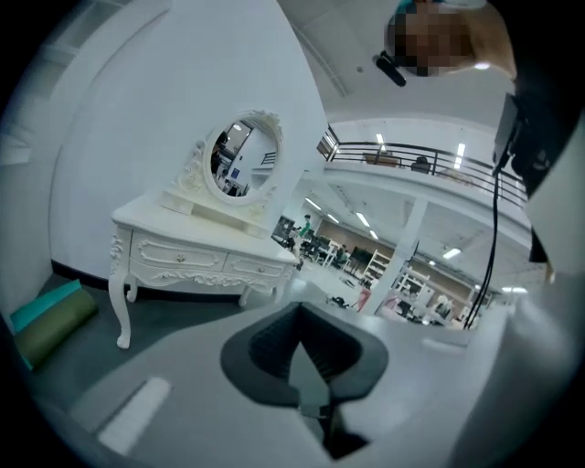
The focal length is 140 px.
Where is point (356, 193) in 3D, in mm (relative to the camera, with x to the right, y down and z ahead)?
(1650, -1130, 3525)

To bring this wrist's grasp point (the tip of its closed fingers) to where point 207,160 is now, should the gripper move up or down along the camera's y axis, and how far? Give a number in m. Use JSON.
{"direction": "up", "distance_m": 0.487}

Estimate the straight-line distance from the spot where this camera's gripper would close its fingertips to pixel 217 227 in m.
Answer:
0.78

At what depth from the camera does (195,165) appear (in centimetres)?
64.2

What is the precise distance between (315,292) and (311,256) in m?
2.92

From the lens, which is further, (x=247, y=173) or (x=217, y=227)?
(x=247, y=173)

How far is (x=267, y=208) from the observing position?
1059mm

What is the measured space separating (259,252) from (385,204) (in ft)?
11.51

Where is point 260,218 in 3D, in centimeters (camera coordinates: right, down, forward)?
(-27.0, -12.8, 104.8)

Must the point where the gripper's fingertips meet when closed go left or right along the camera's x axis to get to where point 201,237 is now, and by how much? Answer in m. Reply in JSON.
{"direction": "left", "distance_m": 0.396}

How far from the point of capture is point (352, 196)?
384.5 cm

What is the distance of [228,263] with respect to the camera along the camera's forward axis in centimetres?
61.8

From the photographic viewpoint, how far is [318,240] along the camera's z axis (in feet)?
17.68

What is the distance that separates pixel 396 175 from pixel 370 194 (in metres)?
1.02

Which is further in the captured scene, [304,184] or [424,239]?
[304,184]

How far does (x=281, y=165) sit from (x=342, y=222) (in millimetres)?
4812

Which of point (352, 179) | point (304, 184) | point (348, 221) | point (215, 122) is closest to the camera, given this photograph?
point (215, 122)

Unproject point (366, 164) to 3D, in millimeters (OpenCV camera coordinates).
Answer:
(1445, -1433, 2486)

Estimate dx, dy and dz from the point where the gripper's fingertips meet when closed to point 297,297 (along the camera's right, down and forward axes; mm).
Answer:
(20, 966, 1999)

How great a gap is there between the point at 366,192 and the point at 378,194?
35.6 centimetres

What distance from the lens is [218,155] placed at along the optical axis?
2.385ft

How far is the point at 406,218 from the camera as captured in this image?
2.94 meters

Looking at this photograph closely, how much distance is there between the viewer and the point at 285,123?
0.86 metres

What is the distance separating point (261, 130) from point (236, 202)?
54.9cm

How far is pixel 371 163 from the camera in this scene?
2714 millimetres

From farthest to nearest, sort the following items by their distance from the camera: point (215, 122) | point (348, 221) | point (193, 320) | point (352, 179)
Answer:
point (348, 221)
point (352, 179)
point (193, 320)
point (215, 122)
